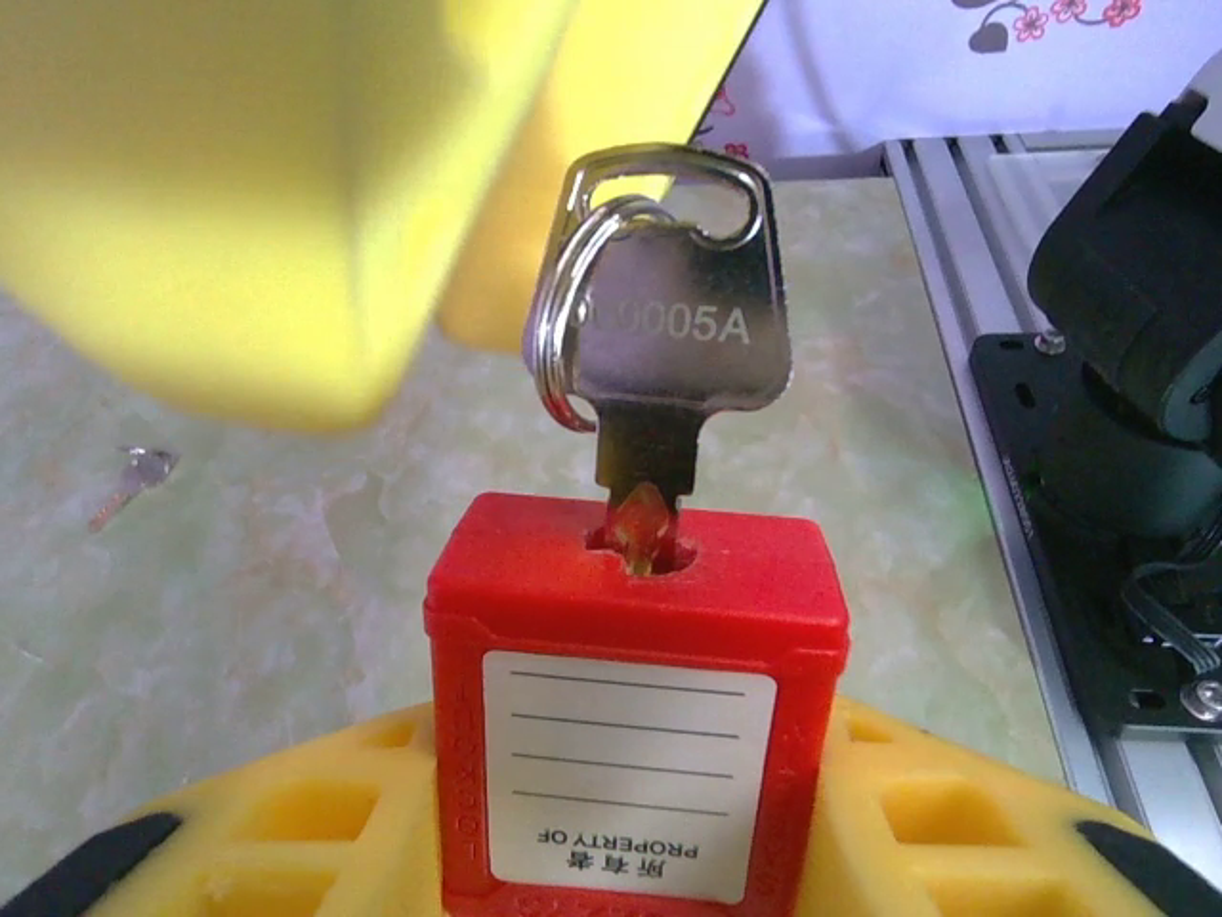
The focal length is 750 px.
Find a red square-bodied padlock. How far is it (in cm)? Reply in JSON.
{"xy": [634, 721], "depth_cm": 6.8}
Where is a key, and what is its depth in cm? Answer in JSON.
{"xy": [149, 467], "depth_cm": 38.2}
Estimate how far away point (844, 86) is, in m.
0.502
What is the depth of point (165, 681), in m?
0.300
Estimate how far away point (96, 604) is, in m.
0.328
